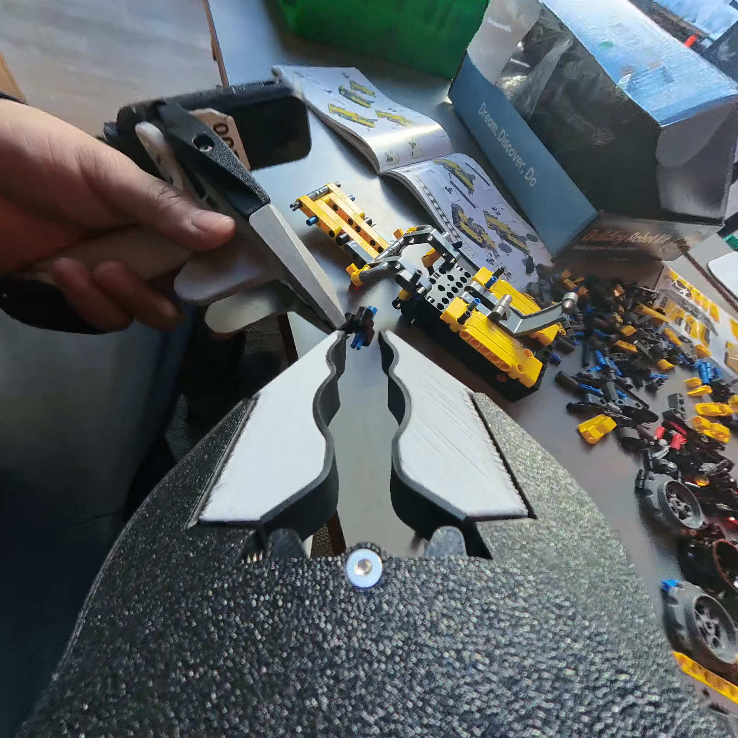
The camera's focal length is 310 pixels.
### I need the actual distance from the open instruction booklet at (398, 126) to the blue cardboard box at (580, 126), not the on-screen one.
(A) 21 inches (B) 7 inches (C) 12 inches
(B)

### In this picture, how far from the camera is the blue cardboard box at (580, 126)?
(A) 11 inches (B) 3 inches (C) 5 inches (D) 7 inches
(A)

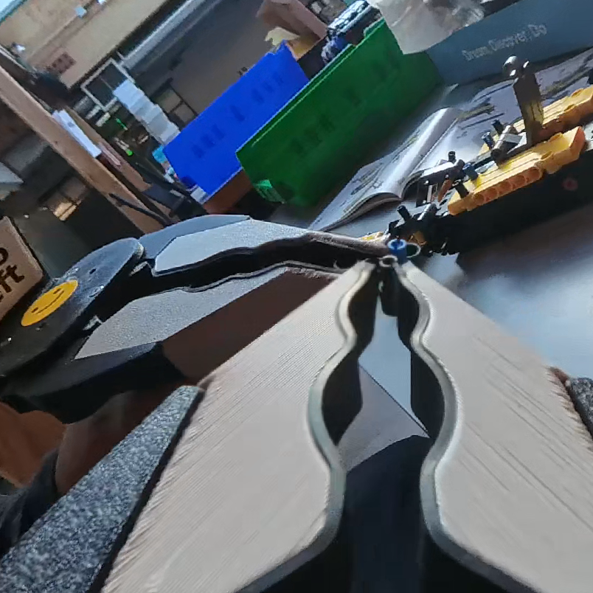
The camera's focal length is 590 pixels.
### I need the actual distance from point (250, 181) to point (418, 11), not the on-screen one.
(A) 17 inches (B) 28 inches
(A)

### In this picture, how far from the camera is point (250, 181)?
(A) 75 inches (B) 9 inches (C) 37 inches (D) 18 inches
(C)

